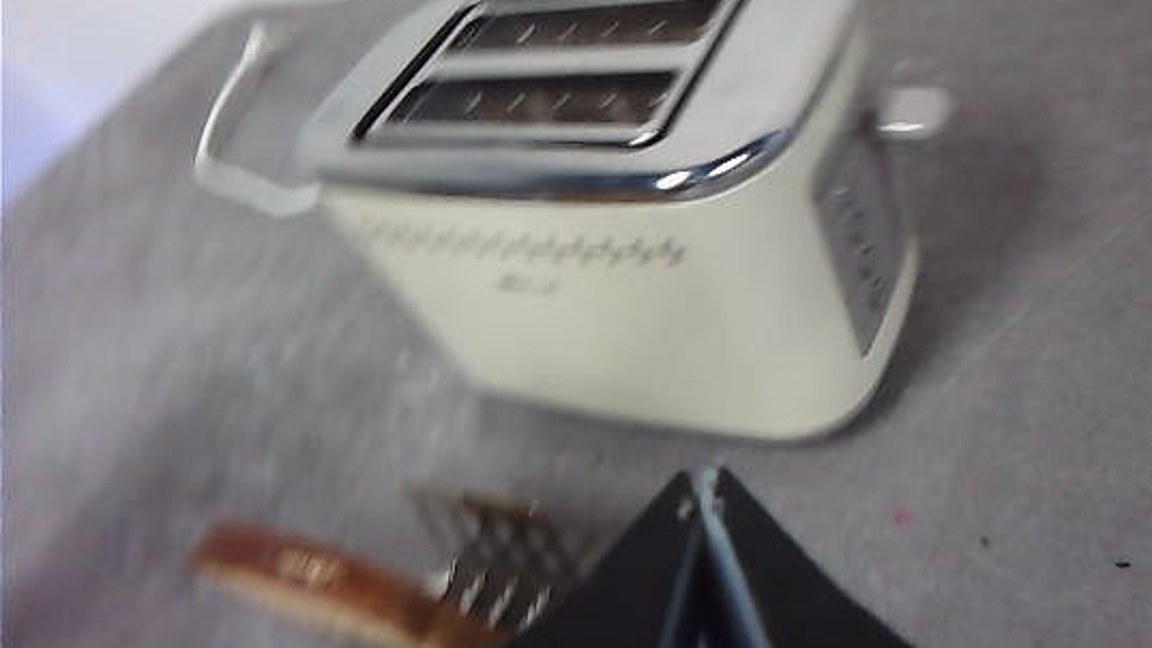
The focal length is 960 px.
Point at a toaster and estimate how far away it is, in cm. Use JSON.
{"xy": [612, 177], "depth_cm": 35.0}
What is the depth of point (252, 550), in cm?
32.8
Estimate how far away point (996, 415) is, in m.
0.445
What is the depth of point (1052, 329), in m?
0.467
